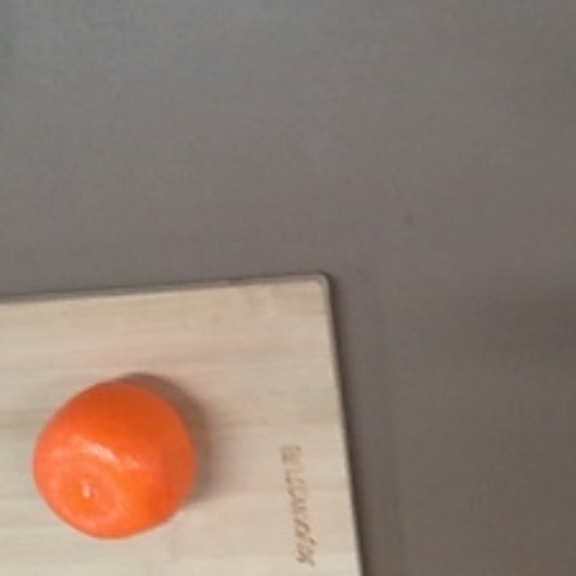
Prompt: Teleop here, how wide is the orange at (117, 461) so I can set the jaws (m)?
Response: Something like 0.072 meters.

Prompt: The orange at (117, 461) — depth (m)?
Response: Close to 0.453 meters.

